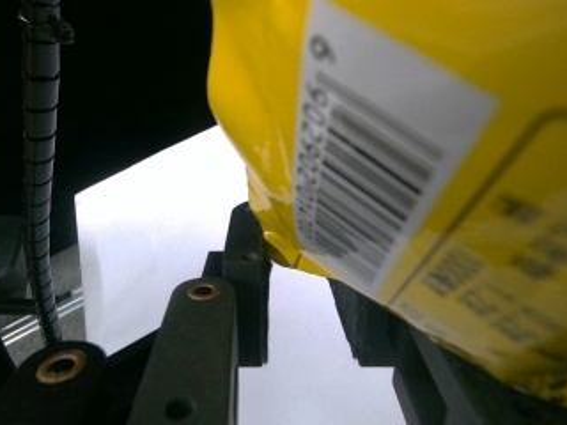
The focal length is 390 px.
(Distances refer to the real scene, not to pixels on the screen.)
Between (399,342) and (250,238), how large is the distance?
4.0 centimetres

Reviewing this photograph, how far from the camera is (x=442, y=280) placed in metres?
0.06

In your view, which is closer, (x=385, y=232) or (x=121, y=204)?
(x=385, y=232)

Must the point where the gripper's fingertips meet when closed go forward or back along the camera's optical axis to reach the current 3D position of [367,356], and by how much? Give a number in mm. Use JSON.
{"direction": "back", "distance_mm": 27}

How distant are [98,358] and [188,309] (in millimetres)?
16

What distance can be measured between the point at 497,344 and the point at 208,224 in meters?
0.27

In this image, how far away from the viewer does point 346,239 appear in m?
0.07

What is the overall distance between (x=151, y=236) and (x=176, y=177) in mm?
74

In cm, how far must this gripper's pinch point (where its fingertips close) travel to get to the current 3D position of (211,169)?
26.7

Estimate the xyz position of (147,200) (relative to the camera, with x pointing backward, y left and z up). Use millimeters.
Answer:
(-357, 128, 11)

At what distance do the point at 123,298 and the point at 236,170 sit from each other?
0.477 ft

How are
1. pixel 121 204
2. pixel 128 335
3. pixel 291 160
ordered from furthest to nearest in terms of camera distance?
pixel 121 204 > pixel 128 335 > pixel 291 160

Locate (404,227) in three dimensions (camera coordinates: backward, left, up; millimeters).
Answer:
(-61, -19, -2)

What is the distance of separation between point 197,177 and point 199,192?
22 millimetres

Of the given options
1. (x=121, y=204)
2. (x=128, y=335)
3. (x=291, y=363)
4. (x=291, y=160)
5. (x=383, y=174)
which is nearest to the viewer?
(x=383, y=174)

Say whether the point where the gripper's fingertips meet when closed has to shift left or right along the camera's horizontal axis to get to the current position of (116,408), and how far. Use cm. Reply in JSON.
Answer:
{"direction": "left", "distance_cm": 3.2}

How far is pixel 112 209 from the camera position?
1.187 ft

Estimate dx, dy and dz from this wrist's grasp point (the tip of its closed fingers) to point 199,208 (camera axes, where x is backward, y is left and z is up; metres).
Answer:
(-0.217, 0.077, 0.010)

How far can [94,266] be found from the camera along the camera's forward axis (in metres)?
0.31

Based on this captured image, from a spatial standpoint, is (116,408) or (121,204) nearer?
(116,408)

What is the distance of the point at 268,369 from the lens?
218 millimetres

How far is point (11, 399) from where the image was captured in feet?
0.17

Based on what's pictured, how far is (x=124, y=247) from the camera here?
32.0 centimetres

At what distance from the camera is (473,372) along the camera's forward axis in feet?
0.20

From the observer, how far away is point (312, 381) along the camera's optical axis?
20.6cm

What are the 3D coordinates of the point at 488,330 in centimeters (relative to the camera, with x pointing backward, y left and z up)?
(-6.5, -3.4, -1.9)

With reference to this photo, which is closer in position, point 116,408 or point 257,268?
point 116,408
